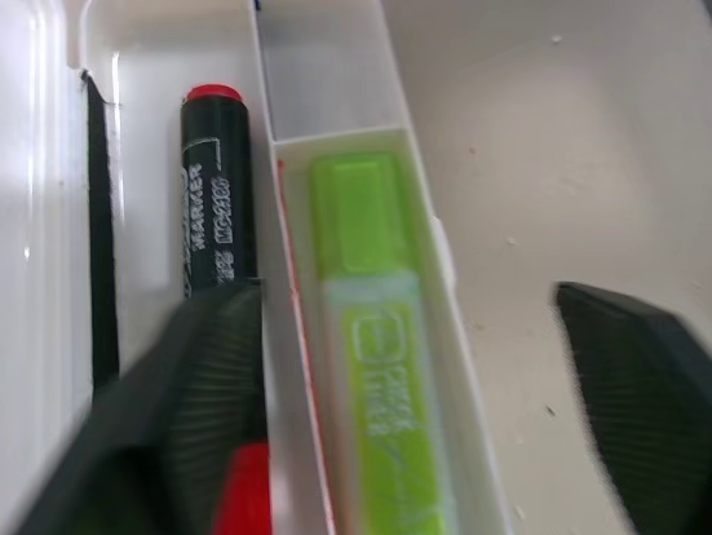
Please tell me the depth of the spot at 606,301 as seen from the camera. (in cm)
8.5 centimeters
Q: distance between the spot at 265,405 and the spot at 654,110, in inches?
5.7 inches
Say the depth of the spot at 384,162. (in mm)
137 millimeters
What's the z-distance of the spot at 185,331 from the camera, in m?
0.077 meters
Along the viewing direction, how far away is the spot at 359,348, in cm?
12.3 centimeters
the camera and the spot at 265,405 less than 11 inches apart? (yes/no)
Yes
